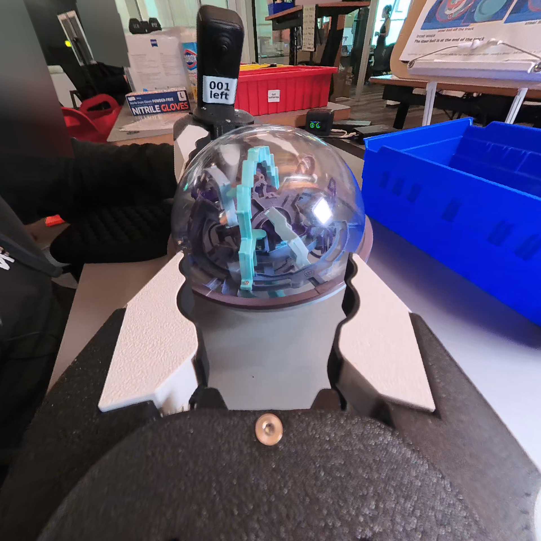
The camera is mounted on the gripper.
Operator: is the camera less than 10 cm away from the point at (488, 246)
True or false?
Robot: False.
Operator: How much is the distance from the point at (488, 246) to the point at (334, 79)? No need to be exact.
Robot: 419 cm.
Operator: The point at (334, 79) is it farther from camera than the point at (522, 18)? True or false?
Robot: True.
